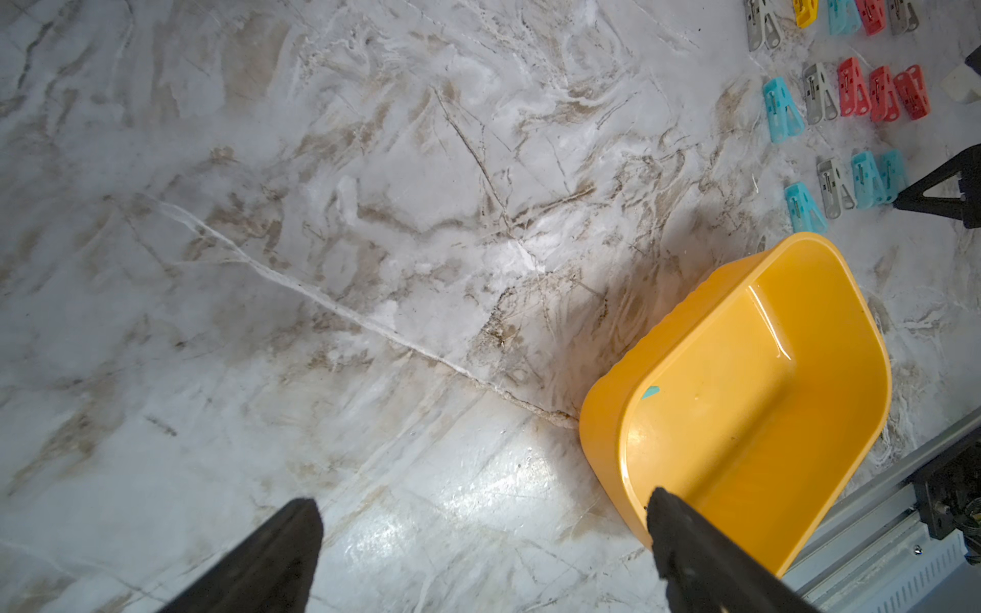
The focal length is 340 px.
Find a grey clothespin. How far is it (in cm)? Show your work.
Position in the image: (836, 190)
Edges: (830, 159), (841, 210)
Apparent span = sqrt((841 - 830)^2 + (210 - 159)^2) = 52 px
Actual span: about 5.0 cm
Distance = focal length * actual span / apparent span = 340 * 5.0 / 52 = 32.7 cm
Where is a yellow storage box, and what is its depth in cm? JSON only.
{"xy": [737, 411], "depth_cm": 30.6}
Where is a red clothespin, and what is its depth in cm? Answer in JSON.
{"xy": [853, 92], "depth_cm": 35.9}
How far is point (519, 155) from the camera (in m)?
0.257
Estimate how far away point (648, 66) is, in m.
0.296
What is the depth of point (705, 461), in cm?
29.4
